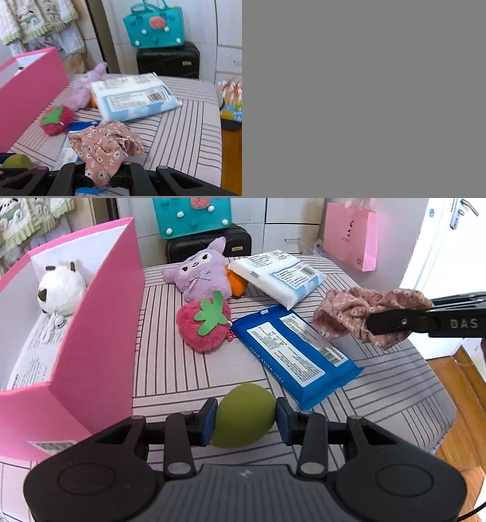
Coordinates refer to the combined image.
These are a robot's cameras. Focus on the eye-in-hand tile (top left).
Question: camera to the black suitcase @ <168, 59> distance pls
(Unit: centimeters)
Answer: 83.6 centimeters

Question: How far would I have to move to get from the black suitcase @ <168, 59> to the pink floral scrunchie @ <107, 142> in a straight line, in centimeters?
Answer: 80.4 centimeters

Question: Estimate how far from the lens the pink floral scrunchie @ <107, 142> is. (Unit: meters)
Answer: 0.112 meters

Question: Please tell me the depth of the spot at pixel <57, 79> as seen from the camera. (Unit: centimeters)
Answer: 39.6 centimeters

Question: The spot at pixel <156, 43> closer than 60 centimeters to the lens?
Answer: No

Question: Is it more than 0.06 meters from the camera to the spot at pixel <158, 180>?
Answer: Yes

